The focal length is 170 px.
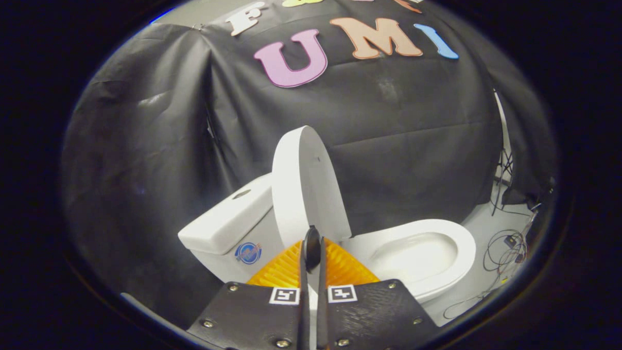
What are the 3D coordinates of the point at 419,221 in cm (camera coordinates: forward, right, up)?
(45.4, 35.7, -17.4)

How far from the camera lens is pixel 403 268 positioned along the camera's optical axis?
0.383m

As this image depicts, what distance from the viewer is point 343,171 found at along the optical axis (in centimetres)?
71.0

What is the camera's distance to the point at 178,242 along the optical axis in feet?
1.267

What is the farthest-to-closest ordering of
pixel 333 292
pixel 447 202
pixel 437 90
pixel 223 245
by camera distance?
pixel 447 202 → pixel 437 90 → pixel 223 245 → pixel 333 292

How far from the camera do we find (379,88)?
56.3 centimetres

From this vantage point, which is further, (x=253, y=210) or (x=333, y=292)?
(x=253, y=210)

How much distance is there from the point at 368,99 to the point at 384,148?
24.2cm

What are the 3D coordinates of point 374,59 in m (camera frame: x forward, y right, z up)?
(0.506, 0.262, 0.558)

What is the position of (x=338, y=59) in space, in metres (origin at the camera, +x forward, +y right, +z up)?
(0.541, 0.112, 0.554)

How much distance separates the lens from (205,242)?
160 mm

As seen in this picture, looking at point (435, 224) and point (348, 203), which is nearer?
point (435, 224)

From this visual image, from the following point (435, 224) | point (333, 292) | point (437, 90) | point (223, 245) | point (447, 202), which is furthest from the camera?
point (447, 202)

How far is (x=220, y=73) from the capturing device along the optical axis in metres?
0.588

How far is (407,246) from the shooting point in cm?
42.8

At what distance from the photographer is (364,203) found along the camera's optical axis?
742mm

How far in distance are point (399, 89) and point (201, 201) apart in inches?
35.08

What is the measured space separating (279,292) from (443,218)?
971 mm

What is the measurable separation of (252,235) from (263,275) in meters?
0.162

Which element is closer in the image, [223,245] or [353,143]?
[223,245]

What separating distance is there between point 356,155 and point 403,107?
0.315m

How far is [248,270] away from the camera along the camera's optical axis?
195 millimetres

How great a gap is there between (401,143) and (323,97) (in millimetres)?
391
